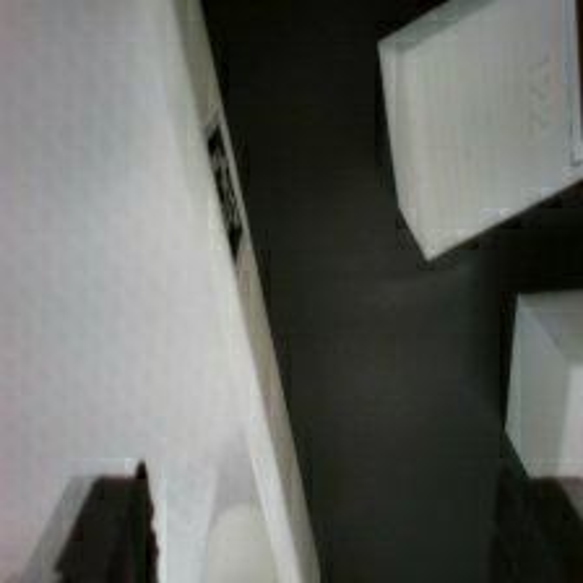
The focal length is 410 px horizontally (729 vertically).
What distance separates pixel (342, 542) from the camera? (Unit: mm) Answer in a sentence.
Measured from the camera, pixel (342, 542) is 162 mm away.
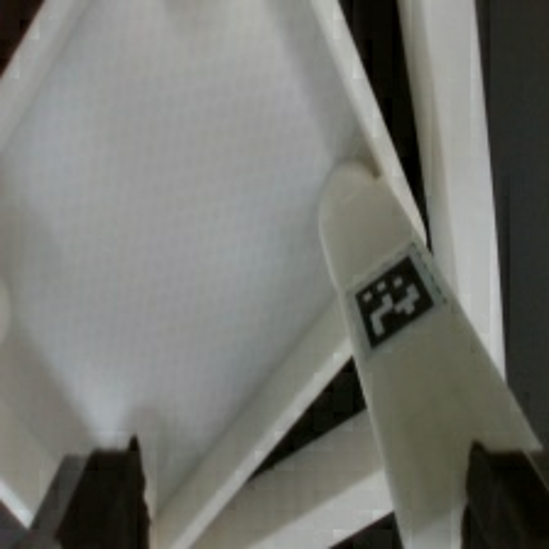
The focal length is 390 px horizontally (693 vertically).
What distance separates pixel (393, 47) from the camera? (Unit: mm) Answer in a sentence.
Measured from the camera, pixel (393, 47) is 188 mm away.
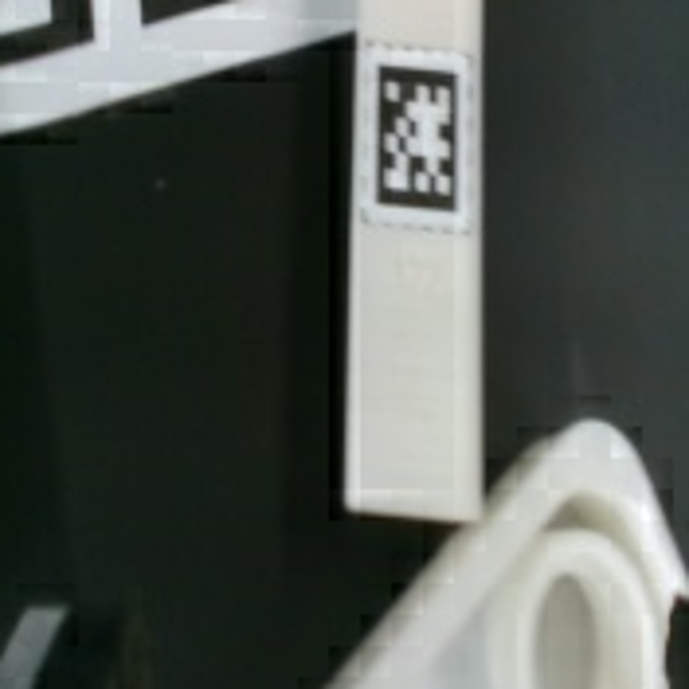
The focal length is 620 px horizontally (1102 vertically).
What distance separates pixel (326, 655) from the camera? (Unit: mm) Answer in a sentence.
Measured from the camera, pixel (326, 655) is 164 mm away.
